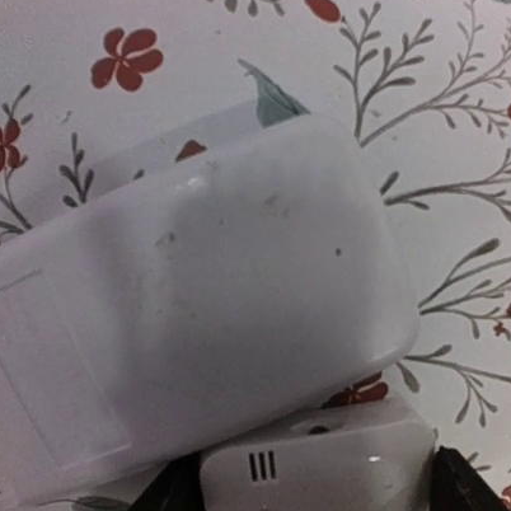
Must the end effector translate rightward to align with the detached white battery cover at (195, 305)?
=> No.
